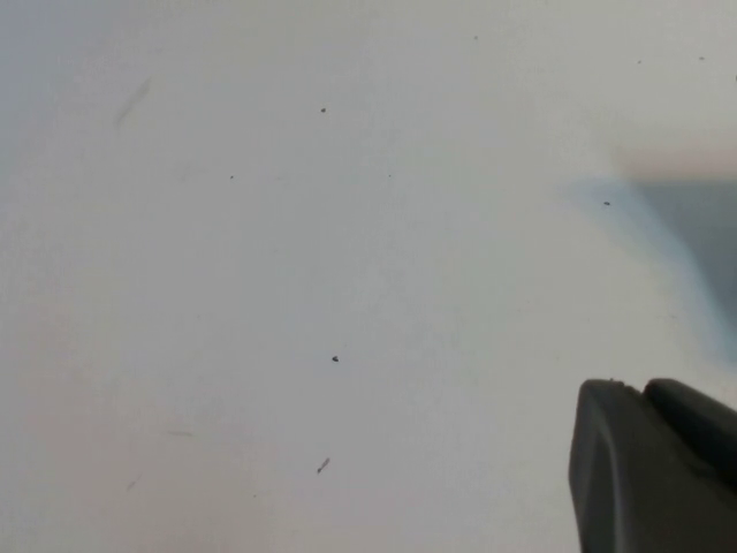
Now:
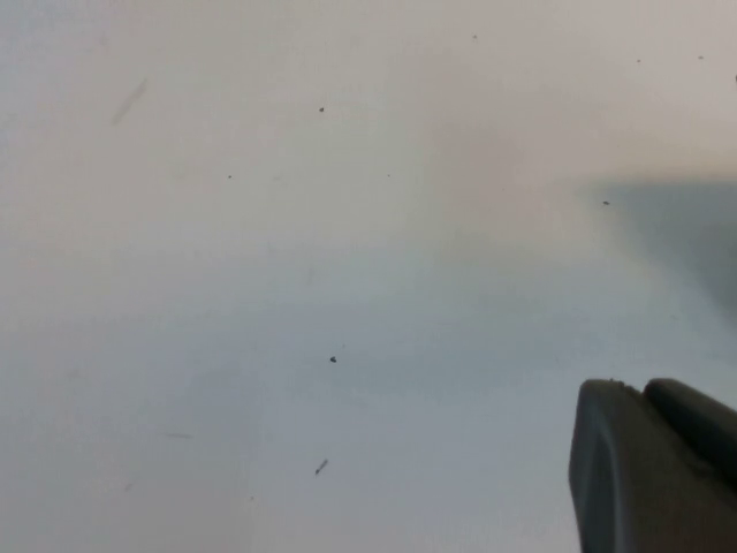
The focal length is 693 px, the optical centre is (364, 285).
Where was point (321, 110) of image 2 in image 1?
[323, 110]
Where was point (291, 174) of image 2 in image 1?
[293, 174]
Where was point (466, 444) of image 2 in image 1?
[467, 443]
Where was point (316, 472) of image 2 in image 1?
[317, 471]
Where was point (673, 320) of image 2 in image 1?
[672, 321]
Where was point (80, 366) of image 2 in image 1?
[84, 365]
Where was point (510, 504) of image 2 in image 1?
[510, 503]
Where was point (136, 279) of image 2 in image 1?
[139, 278]
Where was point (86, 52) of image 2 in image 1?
[89, 51]
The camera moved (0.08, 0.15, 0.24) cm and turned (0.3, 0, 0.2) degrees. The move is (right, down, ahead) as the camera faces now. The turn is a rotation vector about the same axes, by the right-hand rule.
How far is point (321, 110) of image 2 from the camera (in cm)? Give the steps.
Match in image 1: (323, 110)
Lens distortion: small
With the camera's turn undone = (323, 110) rotated by (-0.3, 0, -0.2) degrees = (322, 114)
Shift in y = 114 − 110 = 4 px, too small to triangulate
Estimated depth ≈ 44.6 cm
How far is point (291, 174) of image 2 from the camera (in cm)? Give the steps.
Match in image 1: (293, 174)
Lens distortion: small
With the camera's turn undone = (293, 174) rotated by (-0.3, 0, -0.2) degrees = (293, 178)
Shift in y = 178 − 174 = 4 px, too small to triangulate
Estimated depth ≈ 39.5 cm
